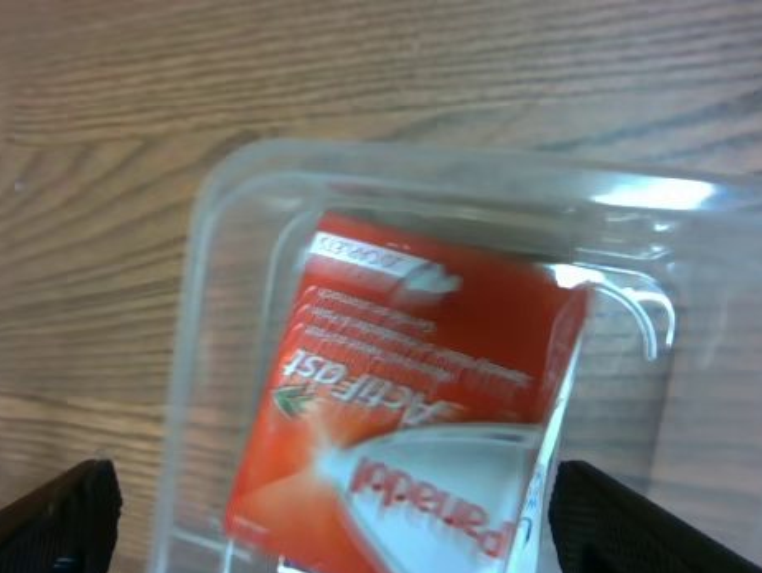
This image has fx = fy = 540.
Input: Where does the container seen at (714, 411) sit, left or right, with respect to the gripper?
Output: Right.
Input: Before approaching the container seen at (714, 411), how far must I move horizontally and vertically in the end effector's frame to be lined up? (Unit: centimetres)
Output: 12.6 cm to the right / 3.5 cm down.
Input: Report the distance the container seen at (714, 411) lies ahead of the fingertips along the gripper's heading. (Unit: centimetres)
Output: 7.0 cm.
